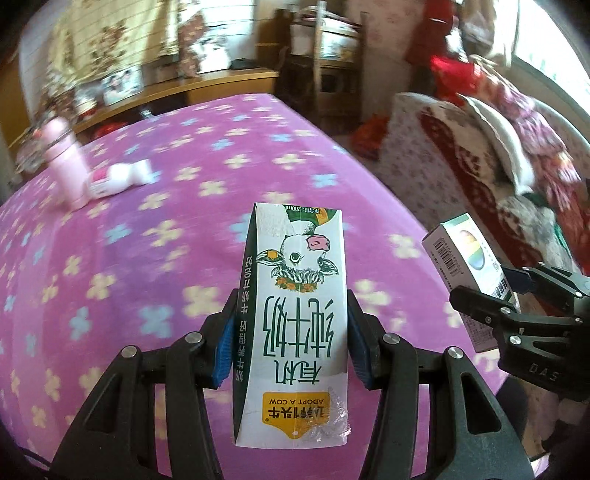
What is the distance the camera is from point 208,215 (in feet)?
0.876

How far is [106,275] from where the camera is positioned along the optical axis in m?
0.200

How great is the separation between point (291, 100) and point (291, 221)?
1.612m

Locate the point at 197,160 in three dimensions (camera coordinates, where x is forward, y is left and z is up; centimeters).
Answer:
(34.6, 16.1, 13.7)

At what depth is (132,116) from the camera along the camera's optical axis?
0.960m

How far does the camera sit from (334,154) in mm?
377

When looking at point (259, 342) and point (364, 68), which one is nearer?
point (259, 342)

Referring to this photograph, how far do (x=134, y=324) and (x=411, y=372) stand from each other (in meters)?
0.229

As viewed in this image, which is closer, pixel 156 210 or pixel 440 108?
pixel 156 210

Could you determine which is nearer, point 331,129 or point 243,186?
point 243,186

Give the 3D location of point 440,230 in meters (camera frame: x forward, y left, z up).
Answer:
(0.134, -0.103, 0.008)

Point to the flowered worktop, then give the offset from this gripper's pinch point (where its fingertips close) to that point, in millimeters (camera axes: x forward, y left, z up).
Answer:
(148,229), offset (117, 183, 50)

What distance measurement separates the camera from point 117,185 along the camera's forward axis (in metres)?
0.269

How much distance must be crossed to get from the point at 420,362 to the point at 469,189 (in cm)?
74.0

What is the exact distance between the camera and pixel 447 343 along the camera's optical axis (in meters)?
0.178

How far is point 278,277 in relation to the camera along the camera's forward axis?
9.7 cm

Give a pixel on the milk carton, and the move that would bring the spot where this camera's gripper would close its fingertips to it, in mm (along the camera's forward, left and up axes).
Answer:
(295,307), offset (-39, -2, 8)

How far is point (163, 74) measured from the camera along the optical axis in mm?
1000

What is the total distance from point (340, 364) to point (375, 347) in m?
0.019
